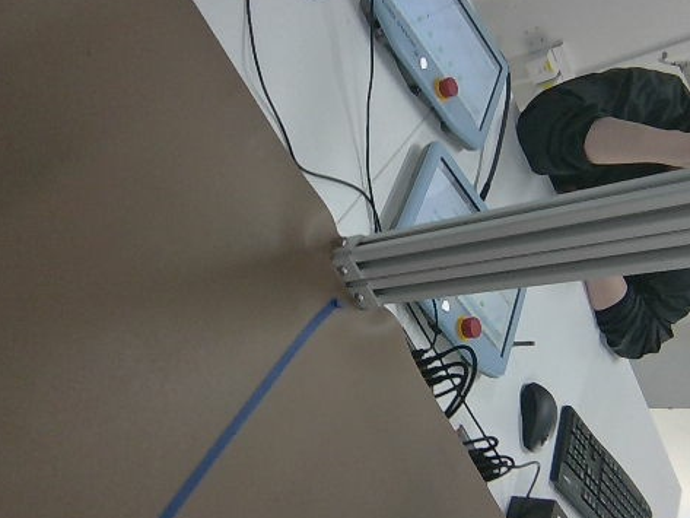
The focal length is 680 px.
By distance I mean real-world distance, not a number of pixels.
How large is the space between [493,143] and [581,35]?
144.5 cm

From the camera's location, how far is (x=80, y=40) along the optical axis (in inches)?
17.96

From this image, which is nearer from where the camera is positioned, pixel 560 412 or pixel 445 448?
pixel 445 448

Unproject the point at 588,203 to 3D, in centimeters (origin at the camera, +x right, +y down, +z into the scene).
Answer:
(16.7, -3.8, 46.6)

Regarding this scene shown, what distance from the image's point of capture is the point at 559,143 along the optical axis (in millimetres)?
1157

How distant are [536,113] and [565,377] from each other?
1.537 ft

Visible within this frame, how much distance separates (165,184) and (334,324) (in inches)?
7.89

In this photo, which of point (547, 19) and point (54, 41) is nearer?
point (54, 41)

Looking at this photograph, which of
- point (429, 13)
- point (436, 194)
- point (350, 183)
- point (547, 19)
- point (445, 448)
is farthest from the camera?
point (547, 19)

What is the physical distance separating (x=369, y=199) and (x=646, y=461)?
1010 millimetres

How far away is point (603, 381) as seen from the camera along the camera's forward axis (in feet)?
4.34

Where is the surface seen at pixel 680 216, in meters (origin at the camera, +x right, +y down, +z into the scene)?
(0.215, -0.027, 0.436)

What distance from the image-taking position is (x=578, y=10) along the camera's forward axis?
2.28m

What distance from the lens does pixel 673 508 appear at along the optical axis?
154.1 centimetres

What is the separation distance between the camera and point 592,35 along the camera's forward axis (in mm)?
2310

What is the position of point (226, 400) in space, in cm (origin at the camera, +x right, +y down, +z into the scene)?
(-8.8, 10.5, 50.2)

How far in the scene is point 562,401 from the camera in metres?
1.17

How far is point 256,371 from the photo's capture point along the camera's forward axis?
1.727ft

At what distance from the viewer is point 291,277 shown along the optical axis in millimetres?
569

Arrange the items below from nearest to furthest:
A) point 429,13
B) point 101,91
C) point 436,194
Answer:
point 101,91, point 436,194, point 429,13

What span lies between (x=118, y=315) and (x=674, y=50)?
2266mm

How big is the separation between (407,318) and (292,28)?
375 millimetres

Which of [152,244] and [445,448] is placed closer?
[152,244]
